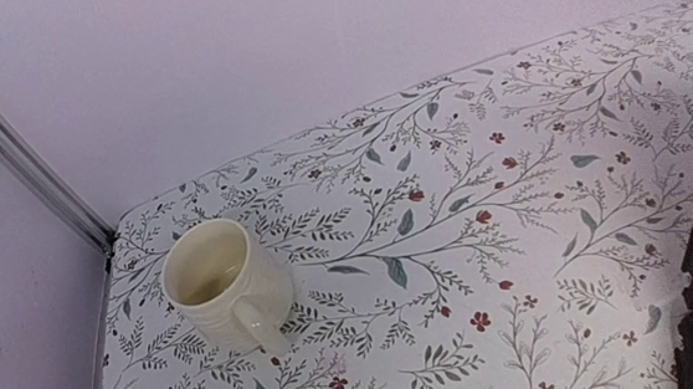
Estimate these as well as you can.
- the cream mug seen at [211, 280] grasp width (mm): 87
